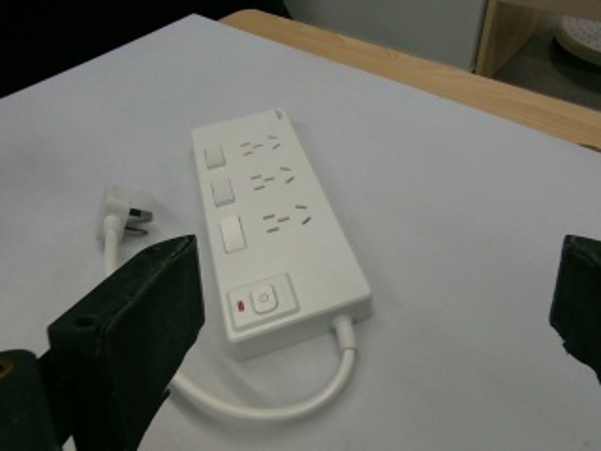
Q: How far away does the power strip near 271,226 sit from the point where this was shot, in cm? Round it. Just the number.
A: 28
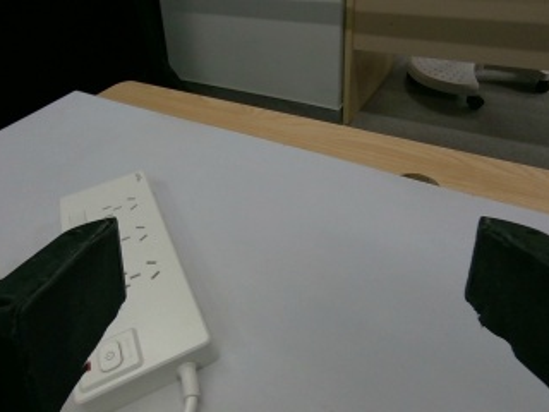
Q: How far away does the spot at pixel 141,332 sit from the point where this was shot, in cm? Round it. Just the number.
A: 24
